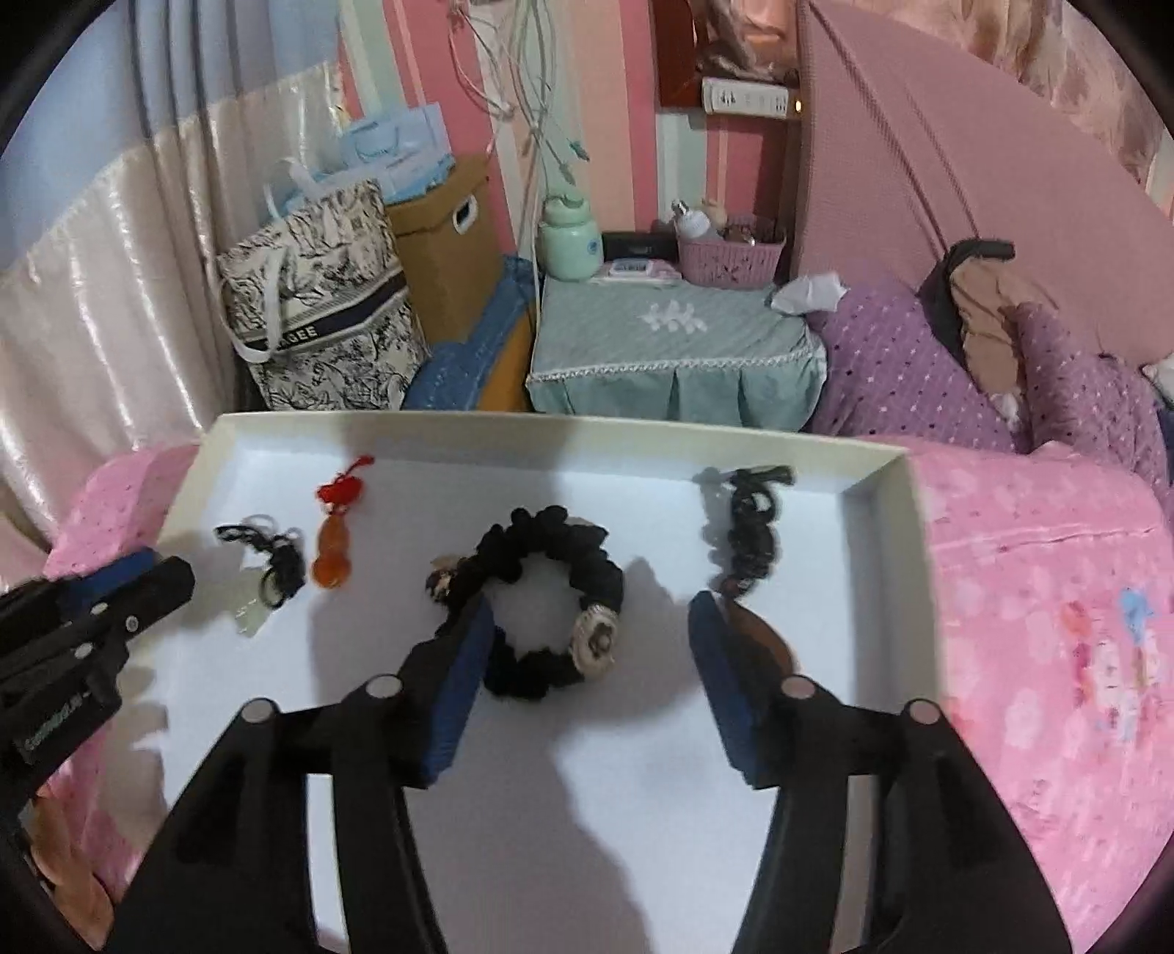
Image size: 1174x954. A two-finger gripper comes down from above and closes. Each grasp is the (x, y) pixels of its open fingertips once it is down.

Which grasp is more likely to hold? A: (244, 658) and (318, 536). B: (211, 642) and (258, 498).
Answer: B

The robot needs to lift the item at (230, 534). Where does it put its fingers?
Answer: [[234, 647], [288, 513]]

